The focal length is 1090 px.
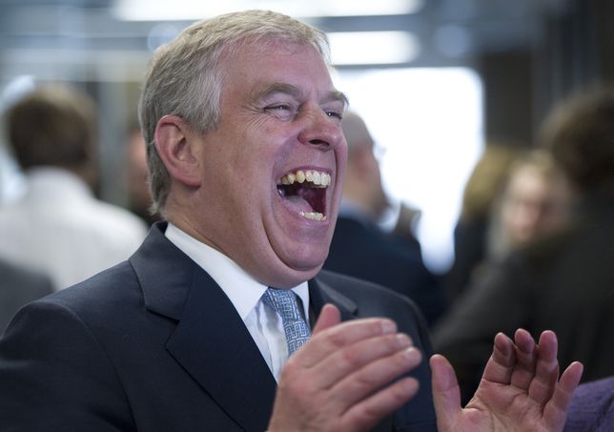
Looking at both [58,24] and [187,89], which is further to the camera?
[58,24]

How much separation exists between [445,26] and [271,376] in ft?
26.7

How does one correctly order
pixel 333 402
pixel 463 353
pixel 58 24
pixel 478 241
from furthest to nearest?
1. pixel 58 24
2. pixel 478 241
3. pixel 463 353
4. pixel 333 402

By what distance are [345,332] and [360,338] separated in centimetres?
2

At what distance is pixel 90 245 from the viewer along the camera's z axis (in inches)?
135

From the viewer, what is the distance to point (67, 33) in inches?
338

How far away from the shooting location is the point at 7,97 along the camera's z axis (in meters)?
8.16

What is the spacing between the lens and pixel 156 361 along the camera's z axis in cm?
172

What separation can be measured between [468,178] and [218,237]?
147 inches

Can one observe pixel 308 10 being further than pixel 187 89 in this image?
Yes

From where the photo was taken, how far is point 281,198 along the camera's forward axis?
1.89 metres

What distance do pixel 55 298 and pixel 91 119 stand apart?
2.16 metres

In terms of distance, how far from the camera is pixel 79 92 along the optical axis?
8781 mm

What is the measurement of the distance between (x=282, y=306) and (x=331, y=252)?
139 centimetres

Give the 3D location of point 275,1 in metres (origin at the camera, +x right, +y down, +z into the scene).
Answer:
(-0.25, -1.66, 8.41)

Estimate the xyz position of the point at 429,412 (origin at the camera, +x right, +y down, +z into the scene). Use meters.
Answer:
(0.23, 0.37, 2.05)

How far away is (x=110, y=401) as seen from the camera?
5.36 ft

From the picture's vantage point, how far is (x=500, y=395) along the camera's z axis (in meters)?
1.76

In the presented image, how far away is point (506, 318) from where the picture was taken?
10.2 ft

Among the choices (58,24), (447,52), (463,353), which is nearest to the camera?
(463,353)

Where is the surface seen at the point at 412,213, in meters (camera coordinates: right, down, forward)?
(0.57, -0.02, 5.85)

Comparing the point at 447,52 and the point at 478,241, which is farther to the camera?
the point at 447,52

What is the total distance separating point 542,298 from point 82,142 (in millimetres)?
1600
